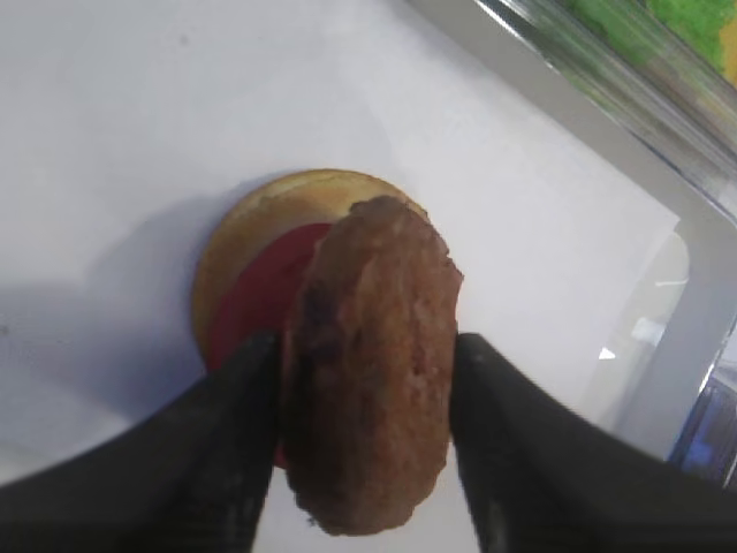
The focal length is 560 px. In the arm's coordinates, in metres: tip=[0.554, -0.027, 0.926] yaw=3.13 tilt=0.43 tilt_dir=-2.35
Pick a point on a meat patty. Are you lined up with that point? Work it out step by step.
Meat patty: at (369, 408)
Spot straight below the gripper: (369, 374)
Error right in the picture ≈ -0.006 m
Error up in the picture ≈ -0.001 m
Picture right, in the arm's axes = (cos(yaw), sin(yaw)) = (cos(3.13), sin(3.13)) = (-1.000, 0.012)
Picture up, in the arm's axes = (-sin(yaw), cos(yaw)) = (-0.012, -1.000)
Move = error right × picture right + error up × picture up = -0.006 × (-1.000, 0.012) + (-0.001) × (-0.012, -1.000) = (0.006, 0.001) m
New position = tip + move = (0.554, -0.027) + (0.006, 0.001) = (0.560, -0.026) m
Length of the move = √(0.006² + 0.001²) = 0.006 m
Lined up (within 0.02 m)? 0.006 < 0.02, so yes
